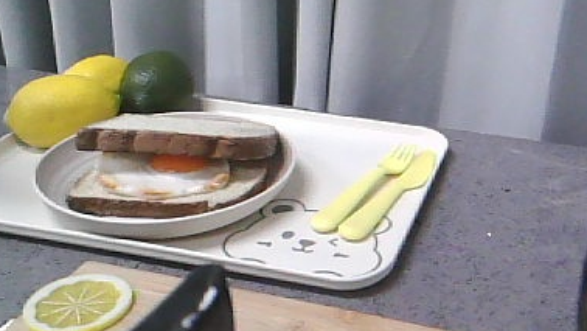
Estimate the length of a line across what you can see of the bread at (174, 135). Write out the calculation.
True span ≈ 14.5 cm
Edges: (78, 133), (277, 139)
Apparent span = √((277 - 78)² + (139 - 133)²) = 199 px
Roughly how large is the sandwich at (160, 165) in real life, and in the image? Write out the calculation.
True span ≈ 13.4 cm
Edges: (94, 164), (270, 169)
Apparent span = √((270 - 94)² + (169 - 164)²) = 176 px
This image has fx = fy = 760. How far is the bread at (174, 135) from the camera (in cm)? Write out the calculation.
Distance from the camera = focal length · true span / apparent span = 760 · 14.5 / 199 = 55.4 cm
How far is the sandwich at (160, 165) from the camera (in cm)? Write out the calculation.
Distance from the camera = focal length · true span / apparent span = 760 · 13.4 / 176 = 57.9 cm
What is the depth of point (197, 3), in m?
0.838
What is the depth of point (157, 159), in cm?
59.7
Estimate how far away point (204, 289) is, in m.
0.102
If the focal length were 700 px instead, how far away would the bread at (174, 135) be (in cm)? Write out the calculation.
Distance from the camera = focal length · true span / apparent span = 700 · 14.5 / 199 = 51.0 cm
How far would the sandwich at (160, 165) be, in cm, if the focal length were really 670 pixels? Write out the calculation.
Distance from the camera = focal length · true span / apparent span = 670 · 13.4 / 176 = 51.0 cm
